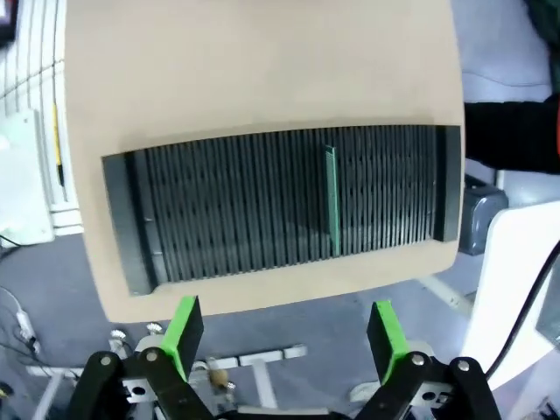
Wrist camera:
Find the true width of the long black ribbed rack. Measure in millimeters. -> Approx. 175 millimeters.
